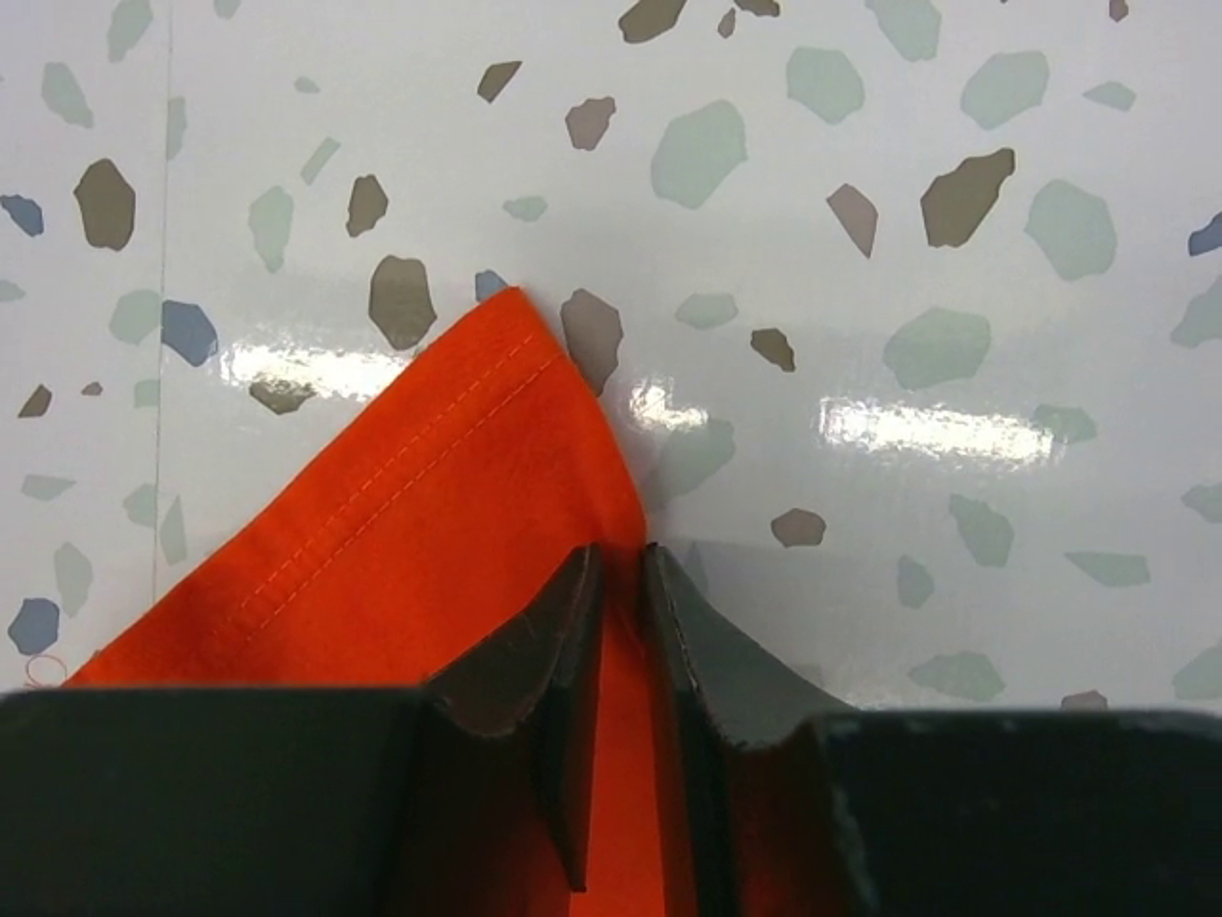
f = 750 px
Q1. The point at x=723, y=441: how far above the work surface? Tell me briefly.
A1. Relative to the work surface, the height of the point at x=723, y=441 is 0.0 centimeters.

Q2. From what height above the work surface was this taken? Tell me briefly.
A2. The camera is 14.9 centimeters above the work surface.

